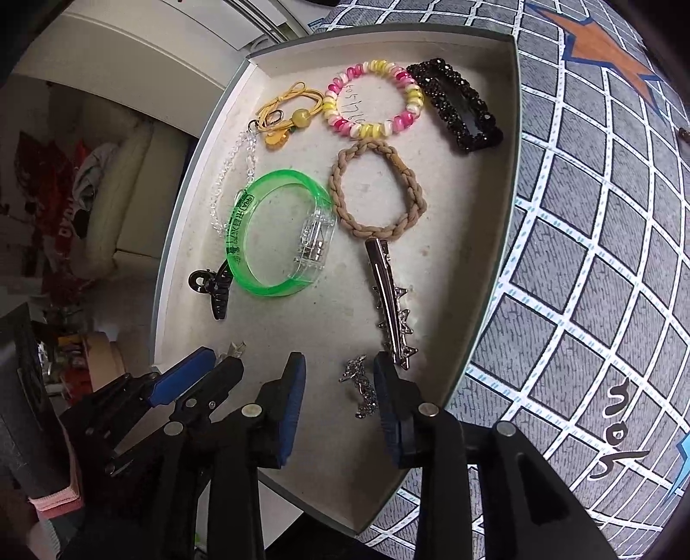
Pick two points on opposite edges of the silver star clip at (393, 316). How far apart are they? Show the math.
Actual span ≈ 6.6 cm
Edges: (377, 238), (405, 370)
Span in pixels = √((405 - 377)² + (370 - 238)²) = 135 px
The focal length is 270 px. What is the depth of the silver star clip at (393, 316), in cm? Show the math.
Distance = focal length × actual span / span in pixels = 270 × 6.6 / 135 = 13.2 cm
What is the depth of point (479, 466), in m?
0.065
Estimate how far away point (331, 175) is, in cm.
14.1
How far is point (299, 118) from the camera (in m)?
0.148
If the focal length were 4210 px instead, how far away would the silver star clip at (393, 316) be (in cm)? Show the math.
Distance = focal length × actual span / span in pixels = 4210 × 6.6 / 135 = 205.8 cm
